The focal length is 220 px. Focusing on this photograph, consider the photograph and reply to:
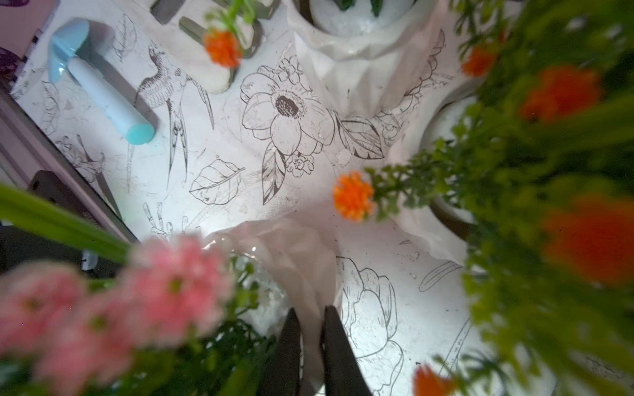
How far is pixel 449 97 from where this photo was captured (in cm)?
9.7

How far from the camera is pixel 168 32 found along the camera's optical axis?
22.4 centimetres

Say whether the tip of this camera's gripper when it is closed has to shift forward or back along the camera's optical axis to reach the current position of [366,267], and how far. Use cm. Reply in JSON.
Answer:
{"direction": "forward", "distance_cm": 7.9}

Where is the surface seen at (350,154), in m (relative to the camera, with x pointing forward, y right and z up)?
(0.183, 0.032, 0.030)

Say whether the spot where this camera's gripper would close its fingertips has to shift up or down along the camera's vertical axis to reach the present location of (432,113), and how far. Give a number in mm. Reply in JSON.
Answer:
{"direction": "up", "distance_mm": 84}

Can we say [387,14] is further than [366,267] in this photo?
No

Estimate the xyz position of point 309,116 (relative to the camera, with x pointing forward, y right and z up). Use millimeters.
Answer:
(193, -1, 63)

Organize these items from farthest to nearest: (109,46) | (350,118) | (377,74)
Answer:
(109,46) → (350,118) → (377,74)

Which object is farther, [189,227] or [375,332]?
[189,227]

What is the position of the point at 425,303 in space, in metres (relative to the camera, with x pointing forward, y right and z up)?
(0.164, 0.084, -0.075)

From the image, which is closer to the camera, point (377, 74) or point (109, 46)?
point (377, 74)

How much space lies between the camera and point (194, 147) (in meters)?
0.217

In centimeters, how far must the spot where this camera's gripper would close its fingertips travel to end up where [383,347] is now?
10.8

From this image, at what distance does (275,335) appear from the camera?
0.095 metres

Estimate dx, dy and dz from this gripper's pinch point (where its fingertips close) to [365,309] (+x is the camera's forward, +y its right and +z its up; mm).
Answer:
(78, 41, -33)

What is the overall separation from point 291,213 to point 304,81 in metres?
0.108

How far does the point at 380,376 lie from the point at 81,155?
1.193 feet

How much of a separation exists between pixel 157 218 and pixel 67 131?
16.2 cm

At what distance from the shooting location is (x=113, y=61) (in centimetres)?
24.7

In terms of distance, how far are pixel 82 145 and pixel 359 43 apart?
0.318m

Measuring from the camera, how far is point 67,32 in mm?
236

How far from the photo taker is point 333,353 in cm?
7.0

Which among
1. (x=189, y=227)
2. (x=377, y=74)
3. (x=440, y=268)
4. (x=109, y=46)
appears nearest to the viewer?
(x=377, y=74)

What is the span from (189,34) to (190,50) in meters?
0.015

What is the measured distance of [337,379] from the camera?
0.200 feet

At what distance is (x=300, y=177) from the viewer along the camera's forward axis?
0.191 m

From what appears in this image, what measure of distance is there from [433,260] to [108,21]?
404 millimetres
